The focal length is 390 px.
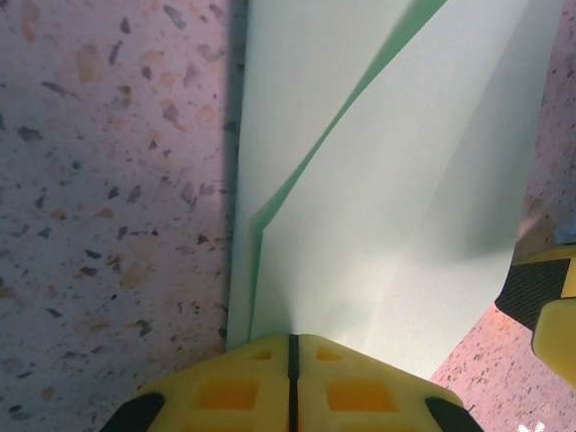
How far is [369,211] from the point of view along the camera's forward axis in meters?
0.091

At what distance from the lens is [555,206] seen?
0.459 ft

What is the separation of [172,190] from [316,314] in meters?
0.046

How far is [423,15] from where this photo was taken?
3.23 inches

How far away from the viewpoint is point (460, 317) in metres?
0.126

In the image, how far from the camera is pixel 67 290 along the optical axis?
6.5 cm

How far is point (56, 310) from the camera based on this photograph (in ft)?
0.213

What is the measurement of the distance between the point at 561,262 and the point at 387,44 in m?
0.100

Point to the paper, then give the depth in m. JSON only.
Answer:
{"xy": [397, 171], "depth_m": 0.092}

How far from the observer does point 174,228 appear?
71 millimetres

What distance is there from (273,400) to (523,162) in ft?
0.347

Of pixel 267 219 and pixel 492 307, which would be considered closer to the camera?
pixel 267 219

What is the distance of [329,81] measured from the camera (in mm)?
76

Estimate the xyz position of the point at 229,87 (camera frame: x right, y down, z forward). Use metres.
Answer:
(-0.010, -0.022, 0.067)

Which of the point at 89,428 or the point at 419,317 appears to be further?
the point at 419,317

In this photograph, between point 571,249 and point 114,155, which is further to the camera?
point 571,249

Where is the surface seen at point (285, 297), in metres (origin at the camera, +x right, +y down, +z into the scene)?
(-0.001, 0.018, 0.087)
